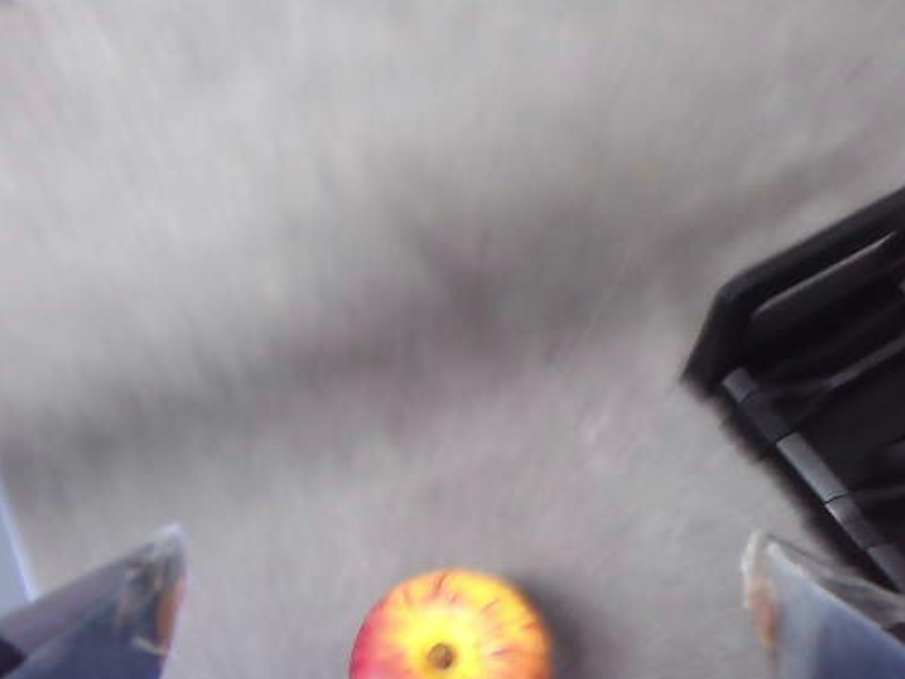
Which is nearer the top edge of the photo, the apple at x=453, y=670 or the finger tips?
the finger tips

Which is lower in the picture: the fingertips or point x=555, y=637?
point x=555, y=637

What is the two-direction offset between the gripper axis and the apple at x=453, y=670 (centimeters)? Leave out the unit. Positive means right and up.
-0.6, -10.6

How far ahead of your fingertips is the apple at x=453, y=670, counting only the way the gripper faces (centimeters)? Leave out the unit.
10.0

